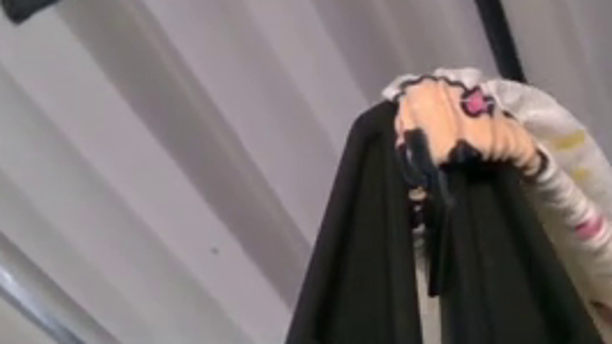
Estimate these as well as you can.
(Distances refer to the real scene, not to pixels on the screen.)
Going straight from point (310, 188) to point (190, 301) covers 0.38 meters.
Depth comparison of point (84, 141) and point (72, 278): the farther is point (72, 278).
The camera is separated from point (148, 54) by 1.20 meters.
